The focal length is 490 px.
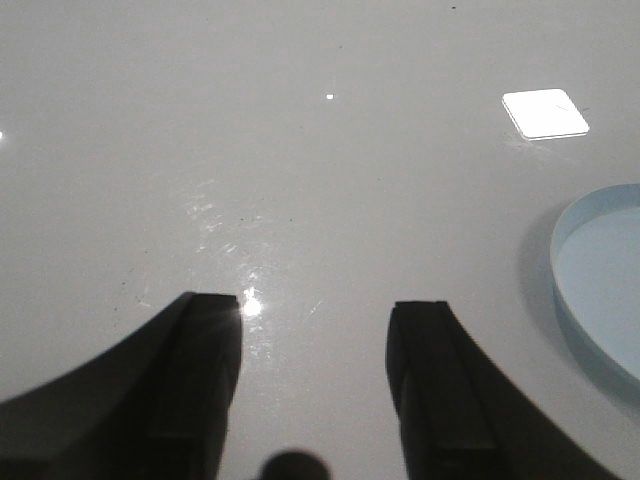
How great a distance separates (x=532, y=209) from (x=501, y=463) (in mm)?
360

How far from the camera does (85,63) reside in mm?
541

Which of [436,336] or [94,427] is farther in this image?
[436,336]

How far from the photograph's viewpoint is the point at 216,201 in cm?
40.7

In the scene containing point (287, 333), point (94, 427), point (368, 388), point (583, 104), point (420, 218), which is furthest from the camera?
point (583, 104)

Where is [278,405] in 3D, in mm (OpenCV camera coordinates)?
(-26, 114, 299)

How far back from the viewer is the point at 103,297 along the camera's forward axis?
1.147 feet

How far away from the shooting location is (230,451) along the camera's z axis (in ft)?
0.927

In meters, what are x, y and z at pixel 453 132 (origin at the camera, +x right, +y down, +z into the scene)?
(0.124, -0.079, 0.458)

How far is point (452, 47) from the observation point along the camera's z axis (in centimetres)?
55.1

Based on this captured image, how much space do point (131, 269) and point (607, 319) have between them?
335 mm

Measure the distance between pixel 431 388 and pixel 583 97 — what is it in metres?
0.494

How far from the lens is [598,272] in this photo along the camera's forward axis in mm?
355

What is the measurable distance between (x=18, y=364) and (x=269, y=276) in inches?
6.69

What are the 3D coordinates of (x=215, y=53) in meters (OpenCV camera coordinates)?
(-0.118, -0.184, 0.551)

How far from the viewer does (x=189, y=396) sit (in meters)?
0.084

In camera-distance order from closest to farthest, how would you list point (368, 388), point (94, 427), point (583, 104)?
point (94, 427) → point (368, 388) → point (583, 104)

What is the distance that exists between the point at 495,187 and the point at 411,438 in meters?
0.356

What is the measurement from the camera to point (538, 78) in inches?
20.07

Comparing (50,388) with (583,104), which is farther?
(583,104)

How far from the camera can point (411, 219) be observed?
1.286 feet

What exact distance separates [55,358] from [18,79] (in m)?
0.346
